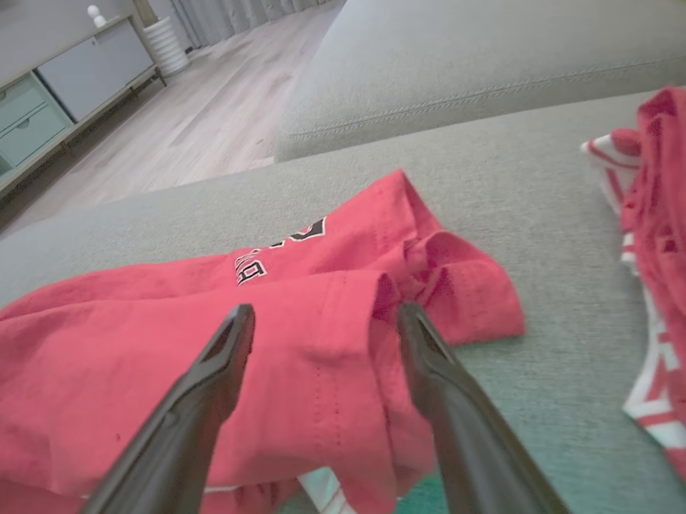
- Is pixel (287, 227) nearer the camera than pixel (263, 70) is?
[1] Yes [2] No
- [1] Yes
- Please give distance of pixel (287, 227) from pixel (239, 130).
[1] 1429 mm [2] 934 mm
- [1] 1429 mm
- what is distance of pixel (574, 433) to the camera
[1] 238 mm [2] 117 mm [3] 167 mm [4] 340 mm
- [2] 117 mm
